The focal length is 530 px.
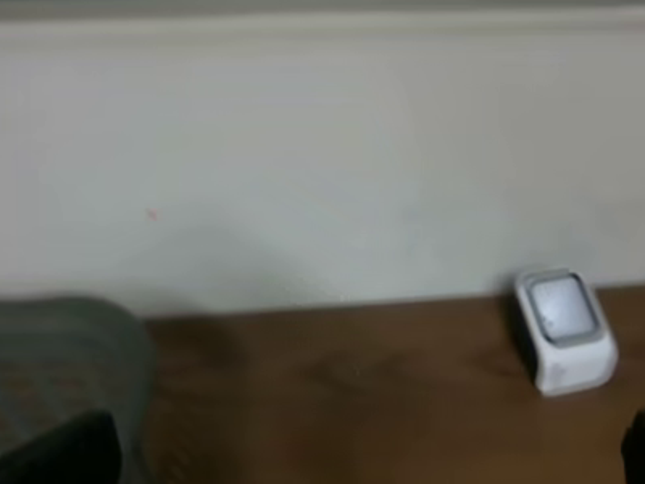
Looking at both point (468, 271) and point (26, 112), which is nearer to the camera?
point (26, 112)

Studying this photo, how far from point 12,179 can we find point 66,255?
0.105 meters

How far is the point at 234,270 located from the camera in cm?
63.7

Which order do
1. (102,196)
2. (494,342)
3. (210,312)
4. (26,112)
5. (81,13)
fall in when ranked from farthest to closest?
(210,312) → (494,342) → (102,196) → (26,112) → (81,13)

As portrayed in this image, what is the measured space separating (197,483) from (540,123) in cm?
50.0

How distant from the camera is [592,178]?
1.830ft

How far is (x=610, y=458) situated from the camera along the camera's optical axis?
0.514 metres

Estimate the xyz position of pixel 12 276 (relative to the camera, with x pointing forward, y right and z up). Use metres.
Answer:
(0.633, -0.357, -0.041)

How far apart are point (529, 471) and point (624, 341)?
22.7cm

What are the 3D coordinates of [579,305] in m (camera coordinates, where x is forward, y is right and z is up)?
(0.567, 0.291, -0.072)

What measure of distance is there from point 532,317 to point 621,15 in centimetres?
30.9

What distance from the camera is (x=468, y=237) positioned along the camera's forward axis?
61.1 cm

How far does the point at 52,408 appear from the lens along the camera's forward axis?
0.367 meters

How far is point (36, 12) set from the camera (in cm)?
46.1

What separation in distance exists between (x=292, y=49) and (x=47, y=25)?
198 millimetres

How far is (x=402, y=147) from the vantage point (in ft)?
1.727

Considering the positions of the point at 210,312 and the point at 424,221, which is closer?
the point at 424,221

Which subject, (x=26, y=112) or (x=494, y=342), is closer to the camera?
(x=26, y=112)

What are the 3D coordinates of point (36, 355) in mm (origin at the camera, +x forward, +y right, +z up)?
(347, -182, -73)

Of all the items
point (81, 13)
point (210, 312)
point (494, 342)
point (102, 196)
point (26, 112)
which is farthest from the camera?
point (210, 312)

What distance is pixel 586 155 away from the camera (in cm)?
53.6

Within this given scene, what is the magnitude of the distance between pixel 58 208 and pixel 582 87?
54.5 centimetres

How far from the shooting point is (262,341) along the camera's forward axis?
0.655m
